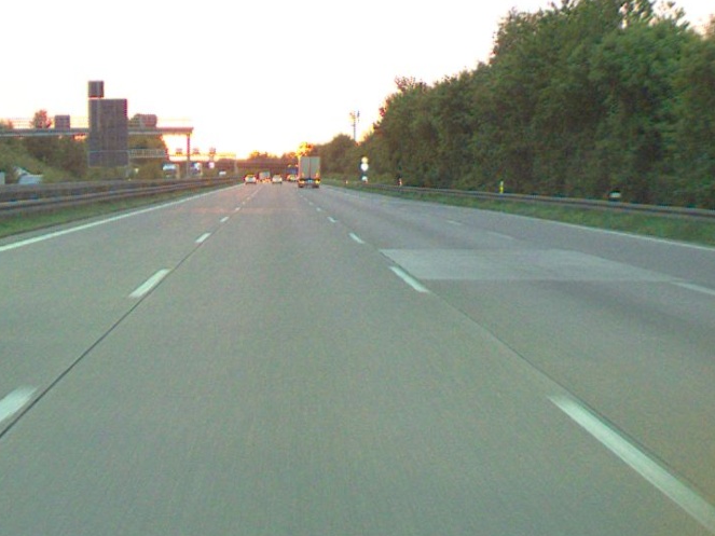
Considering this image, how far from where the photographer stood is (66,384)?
41.0 feet

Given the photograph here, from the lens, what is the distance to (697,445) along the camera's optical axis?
10019 millimetres

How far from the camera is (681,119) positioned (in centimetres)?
6421

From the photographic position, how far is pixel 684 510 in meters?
7.96

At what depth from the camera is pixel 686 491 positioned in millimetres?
8485

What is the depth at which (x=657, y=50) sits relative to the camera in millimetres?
69238

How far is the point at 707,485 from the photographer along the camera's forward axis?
863cm

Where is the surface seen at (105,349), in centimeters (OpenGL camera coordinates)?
(-214, -65, -1476)

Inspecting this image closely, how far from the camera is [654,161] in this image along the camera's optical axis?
6770 cm

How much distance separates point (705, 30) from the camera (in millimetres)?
61252
